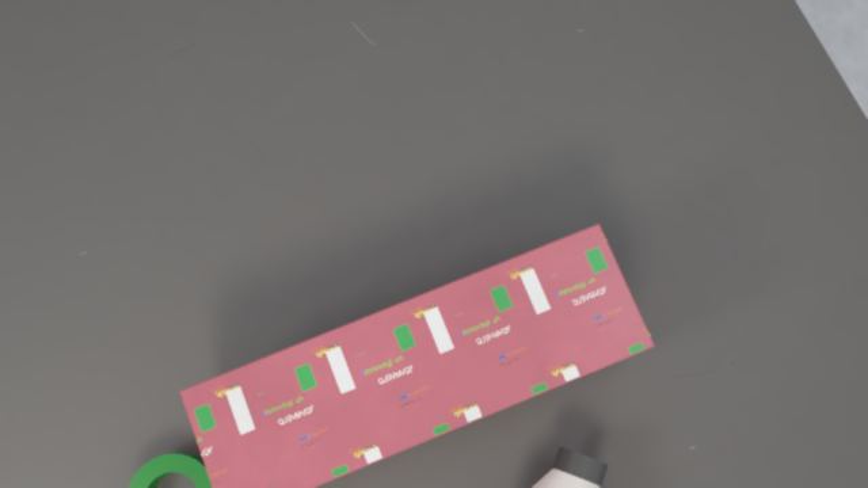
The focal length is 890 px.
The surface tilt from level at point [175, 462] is 0°.
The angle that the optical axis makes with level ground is 78°.
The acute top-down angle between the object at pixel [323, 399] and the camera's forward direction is 67°.
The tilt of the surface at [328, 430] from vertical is 90°.
